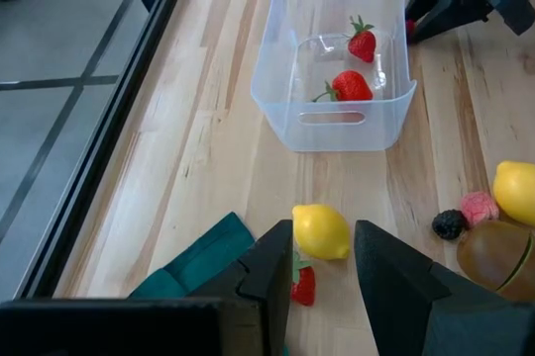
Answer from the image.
In camera coordinates, the lemon at (321, 227) has a depth of 26.1 centimetres.
In camera coordinates, the green cloth at (226, 241) has a depth of 30.2 centimetres.
Relative to my fingers, the green cloth at (226, 241) is on my left.
In tool coordinates, the vertical delta from the gripper's pointing axis to the green cloth at (226, 241) is 10.2 centimetres down.
